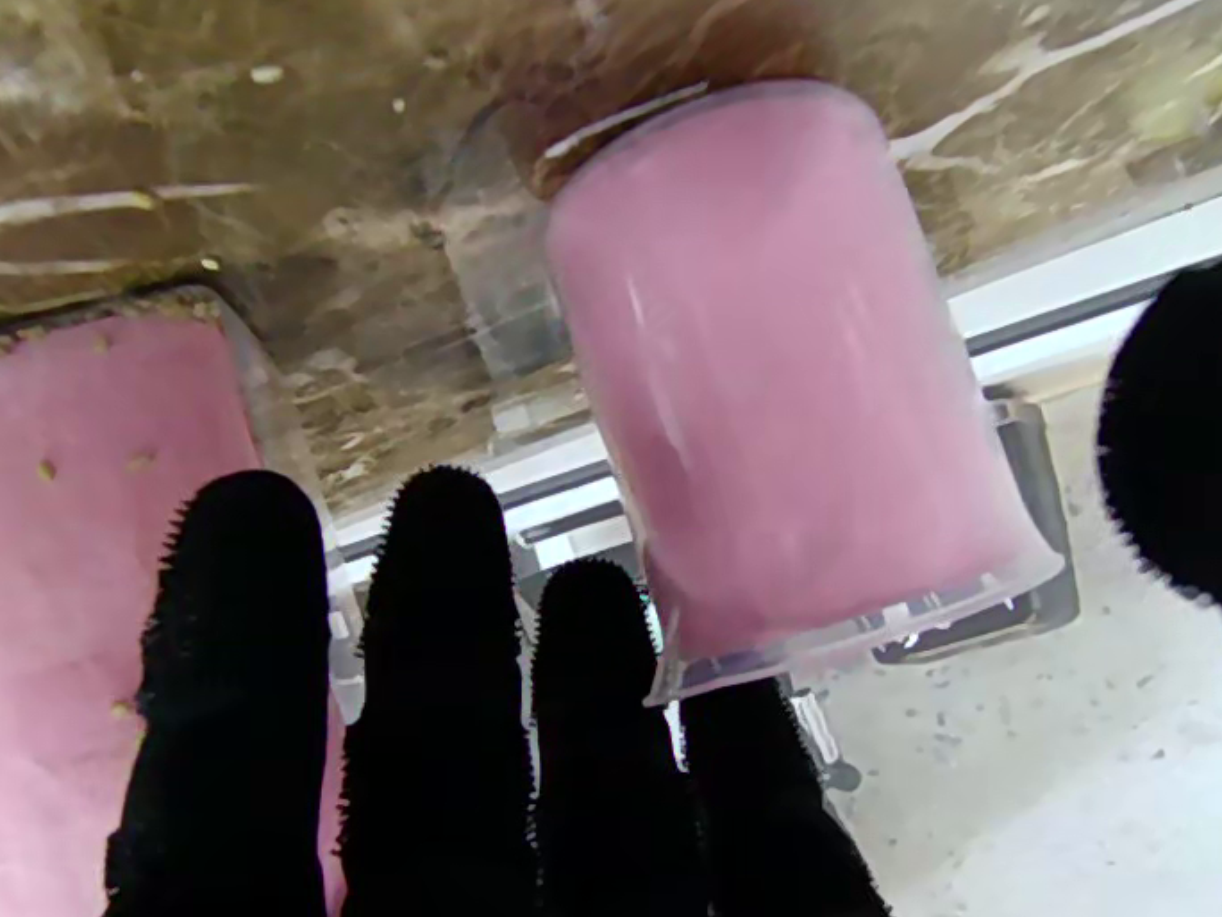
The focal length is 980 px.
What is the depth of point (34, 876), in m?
0.128
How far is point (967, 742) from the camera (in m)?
0.472
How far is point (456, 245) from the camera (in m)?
0.164
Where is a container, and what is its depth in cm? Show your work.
Location: (838, 533)
Edge pixels: (668, 113), (865, 651)
Span in the image = sqrt((865 - 668)^2 + (651 - 113)^2) = 573 px
Actual span ≈ 7.6 cm
Distance = focal length * actual span / span in the image = 980 * 7.6 / 573 = 13.0 cm
